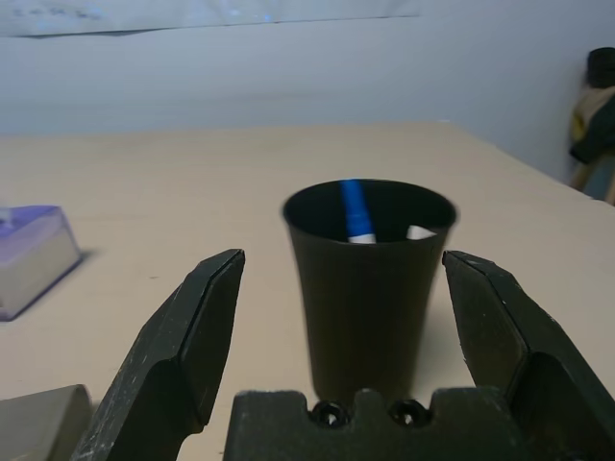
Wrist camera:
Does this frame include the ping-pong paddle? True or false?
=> false
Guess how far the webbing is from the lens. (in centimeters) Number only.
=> can't see any webbing
